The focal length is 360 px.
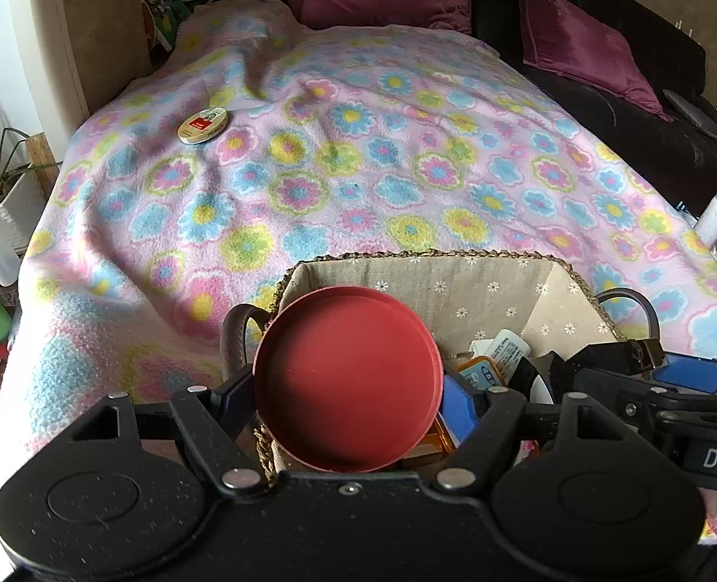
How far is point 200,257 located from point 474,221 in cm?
27.7

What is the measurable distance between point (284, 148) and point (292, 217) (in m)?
0.127

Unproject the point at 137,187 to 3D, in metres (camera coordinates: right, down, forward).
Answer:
(-0.261, -0.122, 0.367)

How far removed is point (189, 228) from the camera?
0.336 metres

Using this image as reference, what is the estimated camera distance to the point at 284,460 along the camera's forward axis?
0.144 m

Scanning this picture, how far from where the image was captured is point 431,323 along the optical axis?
0.961 ft

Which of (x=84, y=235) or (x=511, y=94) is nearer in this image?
(x=84, y=235)

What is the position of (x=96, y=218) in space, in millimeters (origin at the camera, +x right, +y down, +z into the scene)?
(-286, -78, 322)

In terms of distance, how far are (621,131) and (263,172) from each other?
3.602ft

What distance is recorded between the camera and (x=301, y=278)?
0.814ft

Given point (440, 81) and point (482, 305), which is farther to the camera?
point (440, 81)

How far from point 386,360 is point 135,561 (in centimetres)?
11.4

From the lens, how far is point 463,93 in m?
0.557

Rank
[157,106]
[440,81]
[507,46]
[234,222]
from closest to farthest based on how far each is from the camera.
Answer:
[234,222]
[157,106]
[440,81]
[507,46]

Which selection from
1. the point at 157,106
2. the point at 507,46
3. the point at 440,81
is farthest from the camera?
the point at 507,46

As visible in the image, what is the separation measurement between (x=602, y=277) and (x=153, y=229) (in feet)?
1.582

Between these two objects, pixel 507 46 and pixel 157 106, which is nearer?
pixel 157 106

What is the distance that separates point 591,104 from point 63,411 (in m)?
1.280

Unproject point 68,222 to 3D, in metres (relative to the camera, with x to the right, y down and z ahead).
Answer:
(-0.347, -0.081, 0.334)

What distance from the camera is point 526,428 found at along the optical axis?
0.087 meters

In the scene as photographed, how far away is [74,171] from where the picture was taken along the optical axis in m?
0.384

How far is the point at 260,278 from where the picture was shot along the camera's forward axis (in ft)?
1.014

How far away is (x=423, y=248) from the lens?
335mm
